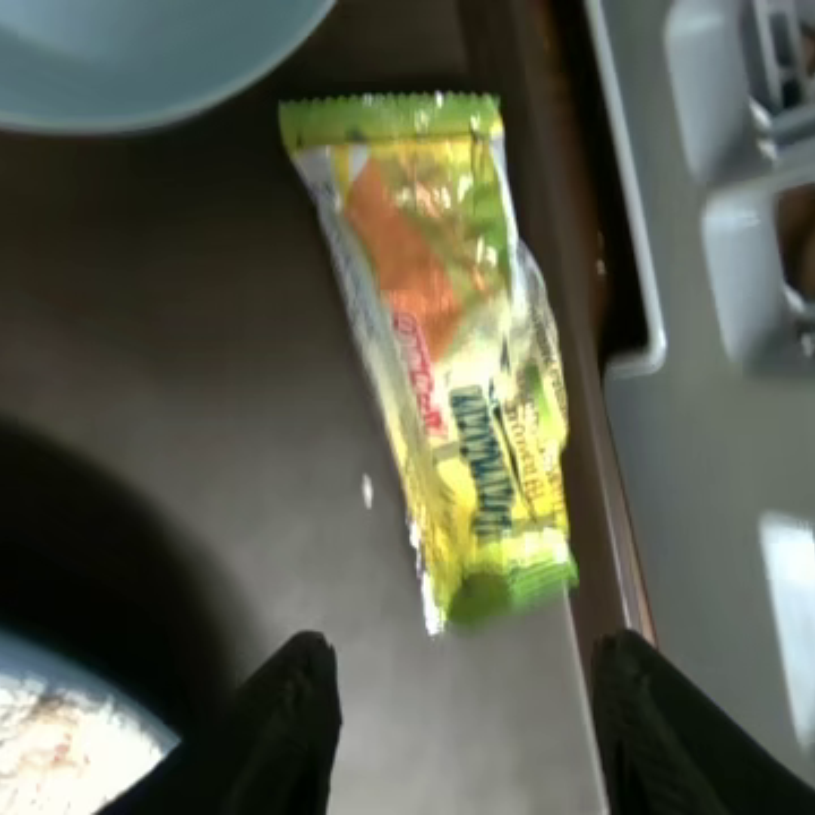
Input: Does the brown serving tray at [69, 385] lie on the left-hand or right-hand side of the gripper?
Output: That's left.
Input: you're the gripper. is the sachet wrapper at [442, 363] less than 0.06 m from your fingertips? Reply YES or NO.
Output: NO
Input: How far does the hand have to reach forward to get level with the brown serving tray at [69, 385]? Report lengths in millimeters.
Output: The brown serving tray at [69, 385] is 89 mm ahead.
